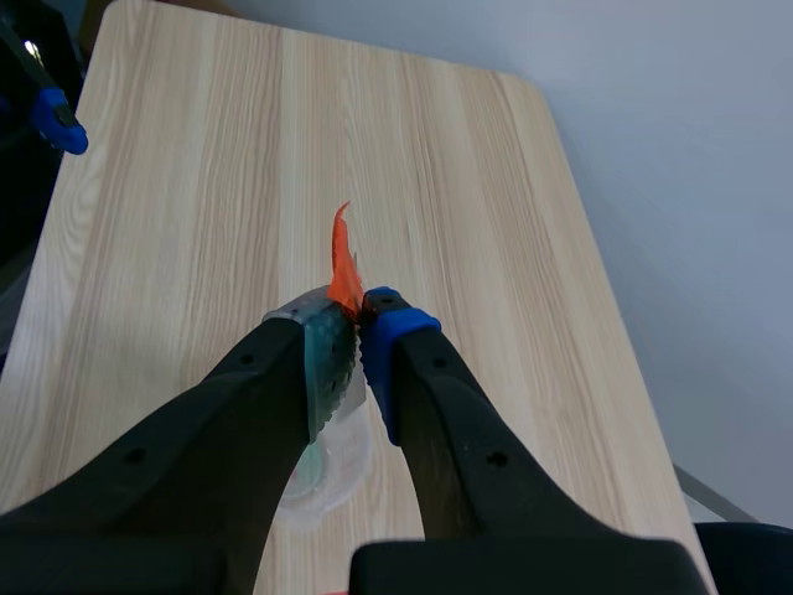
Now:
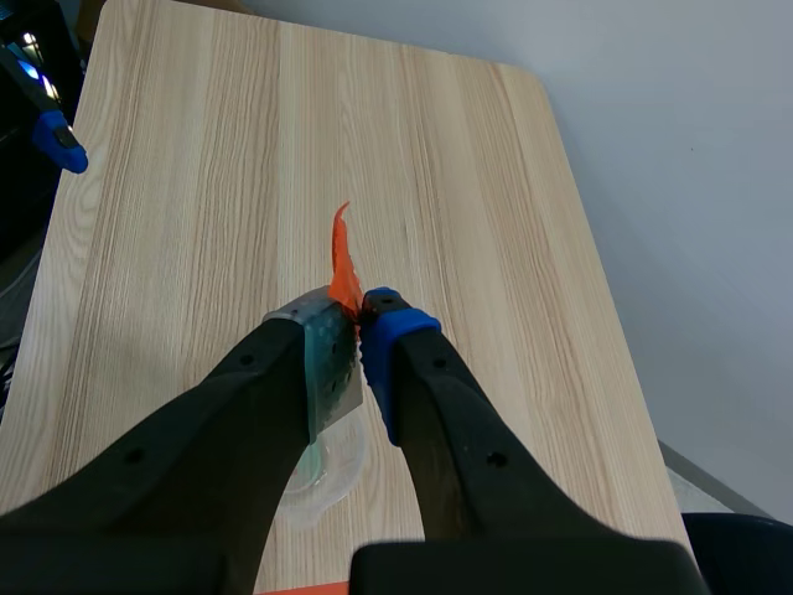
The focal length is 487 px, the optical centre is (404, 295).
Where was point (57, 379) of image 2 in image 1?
[50, 378]
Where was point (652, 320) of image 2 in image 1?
[654, 330]
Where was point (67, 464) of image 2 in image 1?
[57, 465]
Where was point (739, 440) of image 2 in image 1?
[743, 453]
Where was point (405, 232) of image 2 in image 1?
[408, 234]
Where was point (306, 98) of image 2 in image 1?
[308, 102]
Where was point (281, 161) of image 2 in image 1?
[283, 163]
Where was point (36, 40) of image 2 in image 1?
[39, 50]
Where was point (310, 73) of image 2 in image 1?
[312, 78]
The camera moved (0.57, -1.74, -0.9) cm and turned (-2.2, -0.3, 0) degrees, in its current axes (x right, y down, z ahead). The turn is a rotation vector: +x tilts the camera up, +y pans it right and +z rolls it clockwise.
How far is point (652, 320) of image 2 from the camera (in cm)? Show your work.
In image 1: (654, 330)
Lens distortion: small
Corrected for the turn = (654, 330) rotated by (2.2, 0.3, 0) degrees = (657, 311)
Parallax in y = 311 - 320 = -9 px, too small to triangulate
Estimated depth ~ 100.7 cm
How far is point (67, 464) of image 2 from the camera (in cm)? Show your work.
In image 1: (57, 465)
Lens distortion: small
Corrected for the turn = (57, 465) rotated by (2.2, 0.3, 0) degrees = (65, 444)
Parallax in y = 444 - 464 = -20 px
Pixels from centre = 444 - 295 = 149 px
Depth = (focal length * move down - pixels from centre * move ahead) / parallax = (487 * (-1.74) - 149 * (-0.9)) / (-20) = (-847.38 - (-134.1)) / (-20) = -713.28 / (-20) = 35.7 cm
